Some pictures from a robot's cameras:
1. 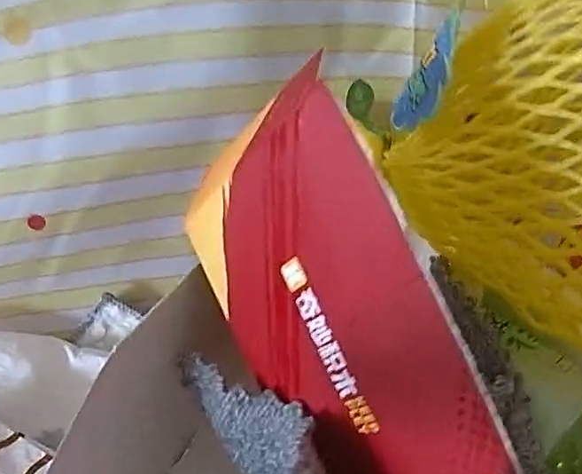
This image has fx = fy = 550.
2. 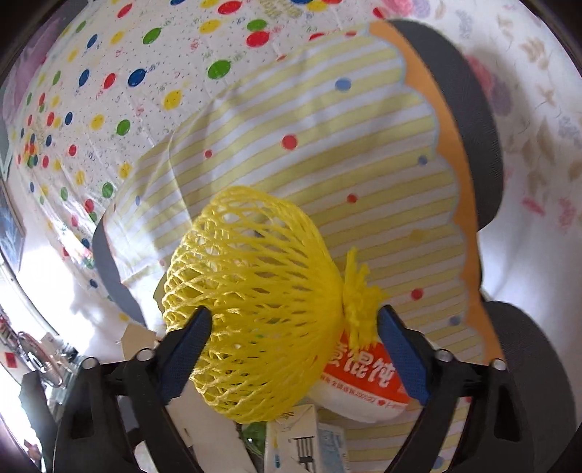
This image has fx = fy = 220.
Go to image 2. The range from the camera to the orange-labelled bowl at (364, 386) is 0.14m.
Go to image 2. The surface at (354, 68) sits 0.16m from the camera.
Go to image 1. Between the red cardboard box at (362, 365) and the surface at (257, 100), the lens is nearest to the red cardboard box at (362, 365).
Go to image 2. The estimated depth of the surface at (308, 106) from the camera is 0.19m.
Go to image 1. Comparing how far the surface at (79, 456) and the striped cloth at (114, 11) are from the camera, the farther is the striped cloth at (114, 11).
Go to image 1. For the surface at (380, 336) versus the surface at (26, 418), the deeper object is the surface at (26, 418).
